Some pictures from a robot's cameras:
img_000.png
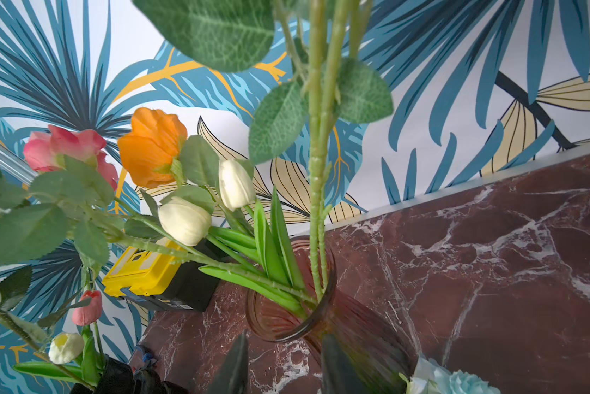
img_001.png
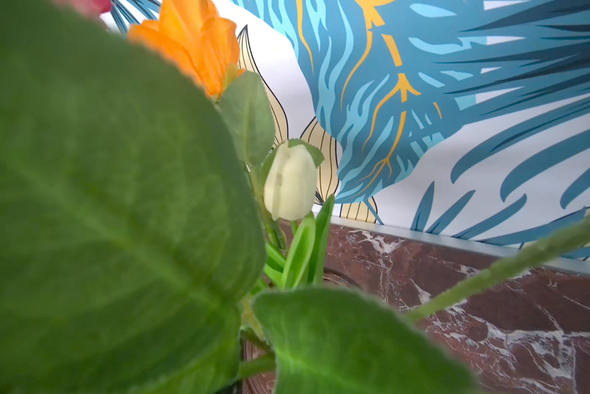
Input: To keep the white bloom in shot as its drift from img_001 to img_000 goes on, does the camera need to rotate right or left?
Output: Left.
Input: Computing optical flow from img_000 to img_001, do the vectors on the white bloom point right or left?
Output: Right.
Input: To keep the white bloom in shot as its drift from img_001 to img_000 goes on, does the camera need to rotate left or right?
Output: Left.
